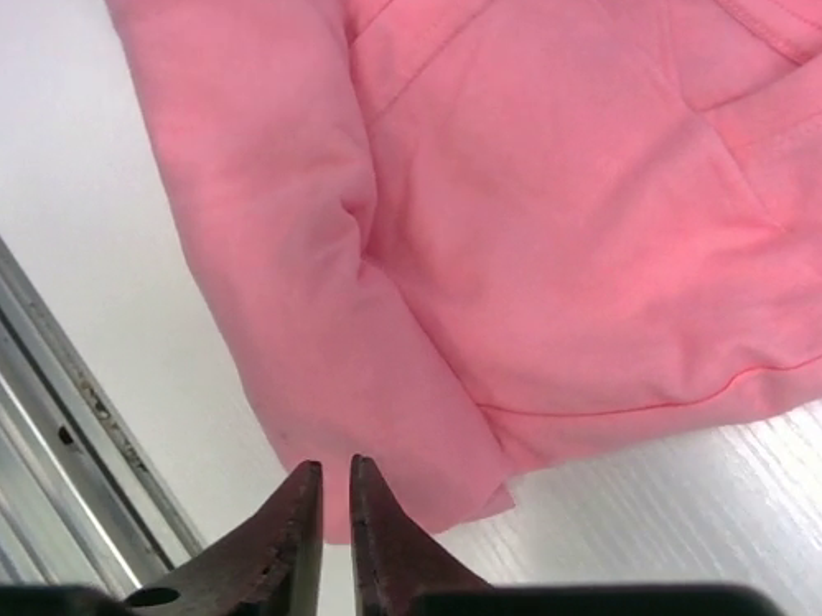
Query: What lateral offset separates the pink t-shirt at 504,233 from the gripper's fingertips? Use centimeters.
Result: Right: 5.4 cm
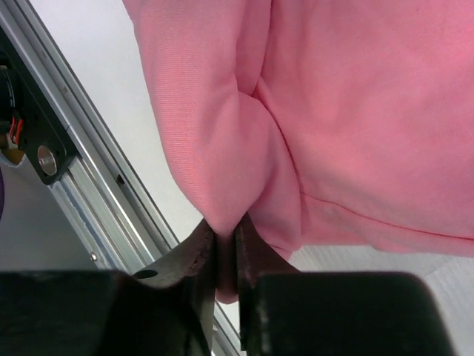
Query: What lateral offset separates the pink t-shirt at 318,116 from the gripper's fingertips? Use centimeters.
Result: Right: 4.3 cm
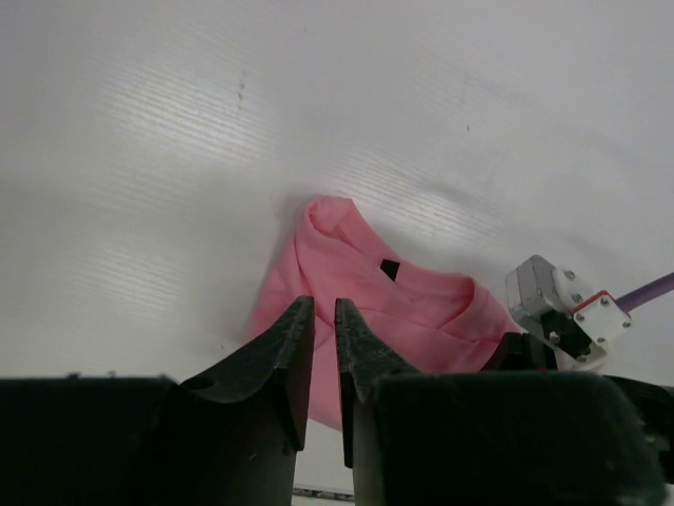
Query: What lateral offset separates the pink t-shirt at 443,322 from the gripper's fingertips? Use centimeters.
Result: Right: 9.9 cm
